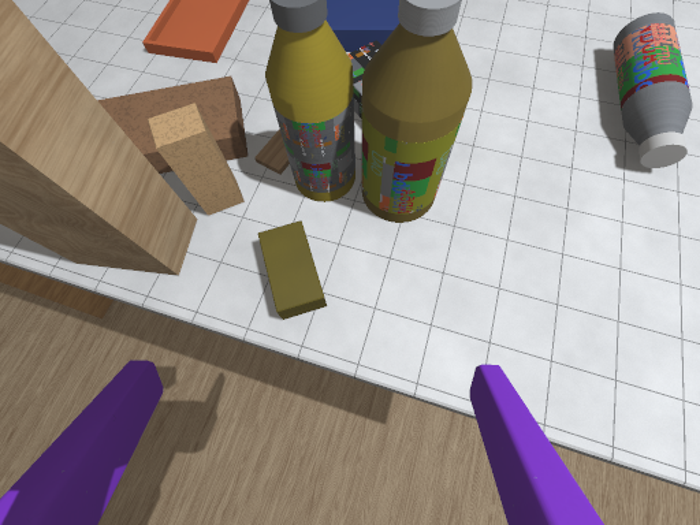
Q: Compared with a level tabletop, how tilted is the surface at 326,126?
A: 90 degrees
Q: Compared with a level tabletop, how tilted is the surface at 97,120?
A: 90 degrees
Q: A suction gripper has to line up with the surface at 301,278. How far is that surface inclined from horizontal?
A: 0 degrees
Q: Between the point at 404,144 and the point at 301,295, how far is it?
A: 12.7 cm
